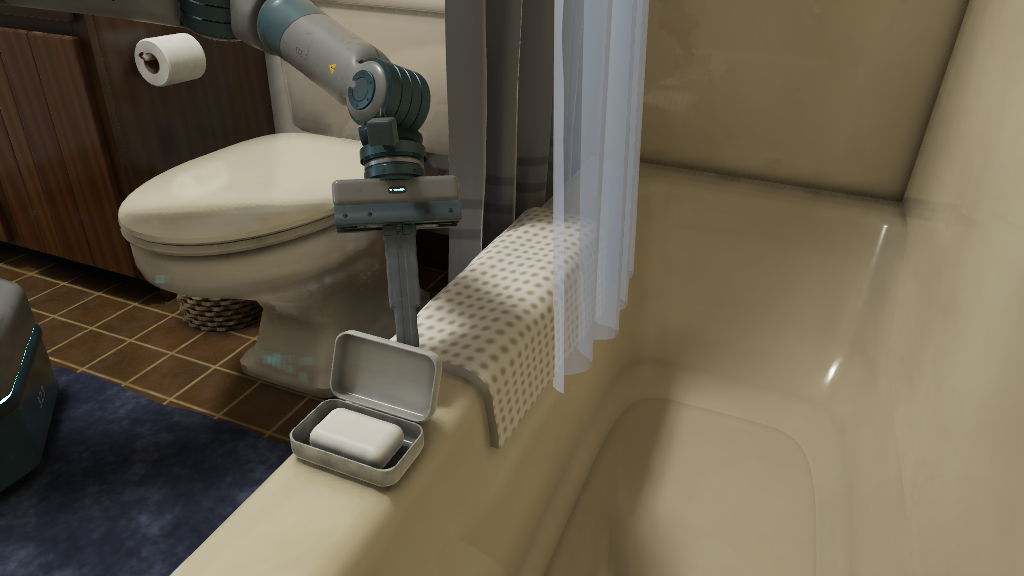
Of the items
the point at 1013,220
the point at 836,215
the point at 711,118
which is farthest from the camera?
the point at 711,118

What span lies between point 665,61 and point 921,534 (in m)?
0.946

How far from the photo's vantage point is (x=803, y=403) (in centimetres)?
125.3

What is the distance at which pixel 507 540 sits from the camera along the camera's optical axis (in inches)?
34.59

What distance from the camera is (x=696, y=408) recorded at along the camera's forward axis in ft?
4.144

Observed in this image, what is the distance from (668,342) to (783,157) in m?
0.431

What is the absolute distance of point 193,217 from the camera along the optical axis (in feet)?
3.337

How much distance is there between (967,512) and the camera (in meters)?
0.659

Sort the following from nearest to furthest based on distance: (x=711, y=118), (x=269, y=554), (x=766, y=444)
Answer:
(x=269, y=554) → (x=766, y=444) → (x=711, y=118)

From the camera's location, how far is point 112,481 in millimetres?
1103

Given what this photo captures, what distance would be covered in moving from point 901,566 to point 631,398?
1.756 feet

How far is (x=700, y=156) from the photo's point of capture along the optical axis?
1.408m

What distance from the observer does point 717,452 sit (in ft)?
3.808

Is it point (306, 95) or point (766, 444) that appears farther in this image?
point (306, 95)

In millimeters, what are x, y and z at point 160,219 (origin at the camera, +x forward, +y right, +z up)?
(1009, -522, 102)

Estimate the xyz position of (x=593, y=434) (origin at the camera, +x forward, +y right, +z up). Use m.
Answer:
(1.170, 0.140, -0.252)

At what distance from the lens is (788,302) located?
1.302 meters

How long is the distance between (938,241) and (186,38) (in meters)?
1.432

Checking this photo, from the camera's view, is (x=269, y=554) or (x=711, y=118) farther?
(x=711, y=118)

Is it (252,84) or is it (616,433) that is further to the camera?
(252,84)

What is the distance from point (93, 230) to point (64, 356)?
294 mm

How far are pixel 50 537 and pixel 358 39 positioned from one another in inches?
33.84

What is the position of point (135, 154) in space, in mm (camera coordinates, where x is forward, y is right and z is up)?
(1456, -806, 286)
